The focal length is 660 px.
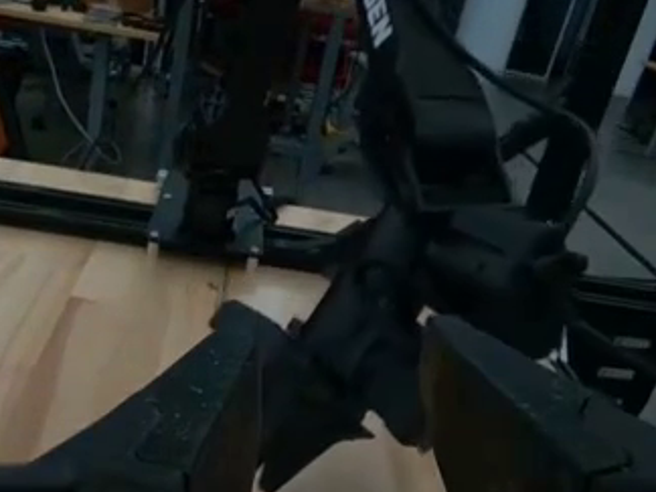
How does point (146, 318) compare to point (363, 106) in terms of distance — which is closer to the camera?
point (363, 106)

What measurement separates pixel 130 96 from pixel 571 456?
3.762 meters

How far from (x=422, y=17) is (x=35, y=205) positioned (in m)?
0.498

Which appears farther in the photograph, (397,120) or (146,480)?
(397,120)

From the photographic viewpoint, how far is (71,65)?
3274 mm

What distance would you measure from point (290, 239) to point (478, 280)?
1.501 ft

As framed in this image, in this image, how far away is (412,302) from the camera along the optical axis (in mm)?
384

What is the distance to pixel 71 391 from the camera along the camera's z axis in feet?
1.579

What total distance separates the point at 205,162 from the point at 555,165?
373mm

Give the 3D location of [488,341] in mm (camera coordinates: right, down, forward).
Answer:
(22, 13, 93)

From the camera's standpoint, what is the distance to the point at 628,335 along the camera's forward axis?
80.1 cm

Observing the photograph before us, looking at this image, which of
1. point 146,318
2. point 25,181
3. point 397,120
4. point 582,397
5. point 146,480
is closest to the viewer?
point 146,480

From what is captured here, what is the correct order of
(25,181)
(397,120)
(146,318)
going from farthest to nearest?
(25,181) → (146,318) → (397,120)

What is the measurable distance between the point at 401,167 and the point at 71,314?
1.152 feet

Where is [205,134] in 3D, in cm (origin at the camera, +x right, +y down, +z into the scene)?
(-12.1, -10.9, 63.6)

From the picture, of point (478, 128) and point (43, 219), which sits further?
point (43, 219)

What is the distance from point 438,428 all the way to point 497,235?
25.8 cm

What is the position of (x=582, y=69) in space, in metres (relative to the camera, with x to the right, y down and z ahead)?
(0.251, -0.175, 0.660)

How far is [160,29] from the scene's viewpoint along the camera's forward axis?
276.3 centimetres

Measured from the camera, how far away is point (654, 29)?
16.857 feet

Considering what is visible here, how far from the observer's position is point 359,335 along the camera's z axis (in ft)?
1.232

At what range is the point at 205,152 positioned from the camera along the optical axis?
0.646 meters

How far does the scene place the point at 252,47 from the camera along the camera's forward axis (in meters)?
0.580
